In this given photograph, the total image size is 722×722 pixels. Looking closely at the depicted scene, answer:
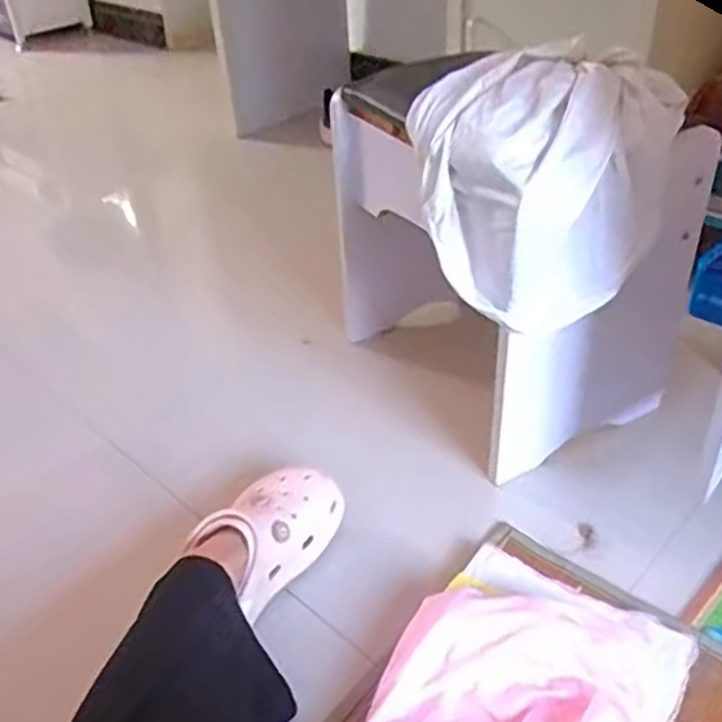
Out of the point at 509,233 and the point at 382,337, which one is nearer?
the point at 509,233

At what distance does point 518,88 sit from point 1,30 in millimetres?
2275

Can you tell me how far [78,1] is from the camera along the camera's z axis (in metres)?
2.295

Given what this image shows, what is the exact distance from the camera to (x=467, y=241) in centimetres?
75.3

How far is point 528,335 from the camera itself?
2.467 feet

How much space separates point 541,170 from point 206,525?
0.451 metres

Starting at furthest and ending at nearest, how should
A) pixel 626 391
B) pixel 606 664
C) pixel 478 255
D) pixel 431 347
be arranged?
pixel 431 347, pixel 626 391, pixel 478 255, pixel 606 664

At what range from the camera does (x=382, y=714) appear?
2.078 ft

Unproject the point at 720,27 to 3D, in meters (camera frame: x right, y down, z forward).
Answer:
(0.568, -0.527, 1.204)

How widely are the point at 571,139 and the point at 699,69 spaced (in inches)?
28.06

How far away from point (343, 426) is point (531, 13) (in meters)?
0.678

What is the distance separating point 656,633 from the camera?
0.692m

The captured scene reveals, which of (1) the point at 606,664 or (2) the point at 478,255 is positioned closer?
(1) the point at 606,664

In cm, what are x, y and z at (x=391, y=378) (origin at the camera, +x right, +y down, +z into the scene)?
(4.7, 2.7, 118.5)

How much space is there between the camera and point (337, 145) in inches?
36.61

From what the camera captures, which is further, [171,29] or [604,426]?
[171,29]

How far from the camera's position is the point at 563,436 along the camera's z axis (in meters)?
0.893

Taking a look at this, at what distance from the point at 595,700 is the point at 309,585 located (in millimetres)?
647

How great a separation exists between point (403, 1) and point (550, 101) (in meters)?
1.270

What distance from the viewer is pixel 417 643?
26.60 inches

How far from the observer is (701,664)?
67.7 centimetres

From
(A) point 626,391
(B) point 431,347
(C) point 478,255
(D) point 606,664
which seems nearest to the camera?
(D) point 606,664

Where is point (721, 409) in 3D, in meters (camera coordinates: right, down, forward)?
(0.313, 0.042, 0.662)
